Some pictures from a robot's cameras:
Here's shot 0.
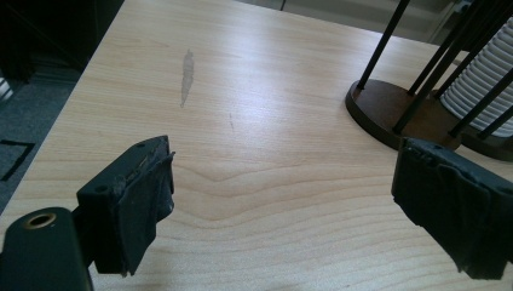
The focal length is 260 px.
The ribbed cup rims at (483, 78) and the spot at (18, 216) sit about 35.4 centimetres from each other.
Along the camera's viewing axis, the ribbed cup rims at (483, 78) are 24.4 centimetres out.
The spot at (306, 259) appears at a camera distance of 12.8 centimetres.
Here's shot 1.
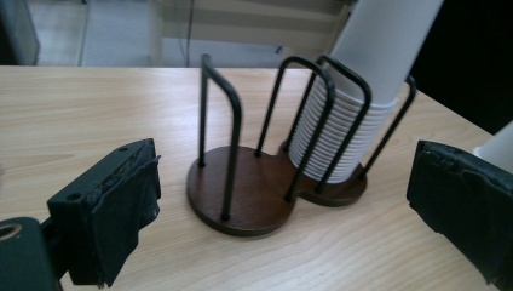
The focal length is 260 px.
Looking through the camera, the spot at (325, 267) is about 21.7 centimetres away.
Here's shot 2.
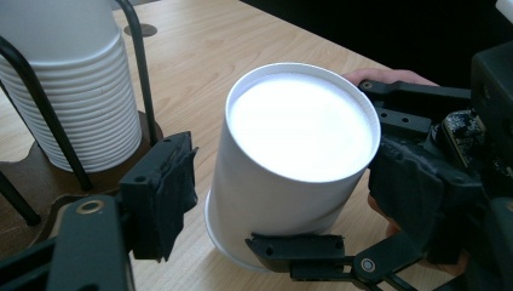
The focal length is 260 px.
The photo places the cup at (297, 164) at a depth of 9.0 centimetres.
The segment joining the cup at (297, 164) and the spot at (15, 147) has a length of 26.9 centimetres.
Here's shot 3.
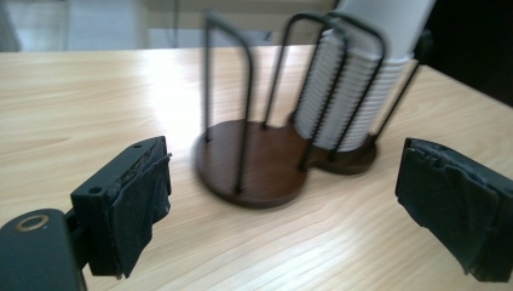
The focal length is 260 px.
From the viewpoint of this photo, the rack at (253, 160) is 23.5 centimetres away.
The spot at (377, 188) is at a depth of 25.4 centimetres.
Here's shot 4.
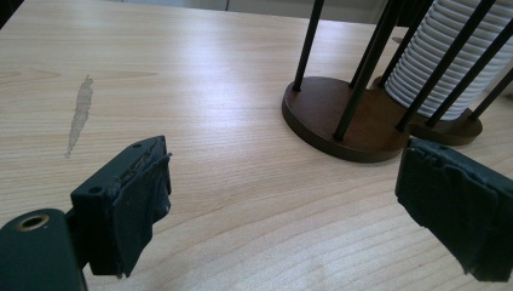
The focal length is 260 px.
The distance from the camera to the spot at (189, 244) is 12.4 centimetres.
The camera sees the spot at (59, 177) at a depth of 13.8 centimetres.
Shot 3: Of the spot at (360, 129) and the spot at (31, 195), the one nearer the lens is the spot at (31, 195).
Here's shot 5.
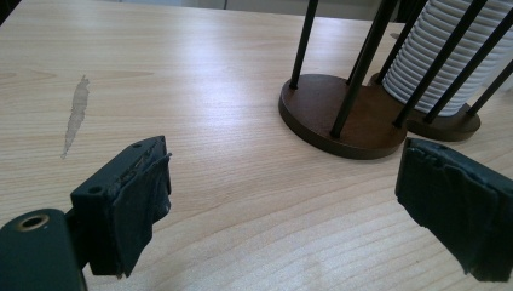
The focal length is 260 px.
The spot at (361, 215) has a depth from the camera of 15.5 centimetres.
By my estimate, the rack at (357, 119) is 20.9 centimetres from the camera.
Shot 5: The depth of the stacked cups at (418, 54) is 22.5 centimetres.
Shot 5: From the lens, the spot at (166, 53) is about 26.4 centimetres away.
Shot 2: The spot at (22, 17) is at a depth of 12.9 centimetres.
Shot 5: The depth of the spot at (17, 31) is 24.6 centimetres.
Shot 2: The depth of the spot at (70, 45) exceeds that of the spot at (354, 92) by 3.7 centimetres.
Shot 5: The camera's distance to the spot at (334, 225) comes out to 14.6 centimetres.
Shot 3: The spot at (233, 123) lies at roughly 27.3 centimetres from the camera.
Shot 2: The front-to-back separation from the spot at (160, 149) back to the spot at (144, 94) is 11.6 centimetres.
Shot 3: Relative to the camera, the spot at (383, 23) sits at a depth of 19.4 centimetres.
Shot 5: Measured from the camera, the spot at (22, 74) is 19.8 centimetres away.
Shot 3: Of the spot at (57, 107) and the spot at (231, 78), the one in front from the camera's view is the spot at (57, 107).
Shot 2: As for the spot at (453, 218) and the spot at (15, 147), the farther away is the spot at (15, 147).
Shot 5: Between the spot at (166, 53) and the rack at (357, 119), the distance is 19.4 centimetres.
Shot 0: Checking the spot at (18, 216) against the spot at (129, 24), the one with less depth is the spot at (18, 216).
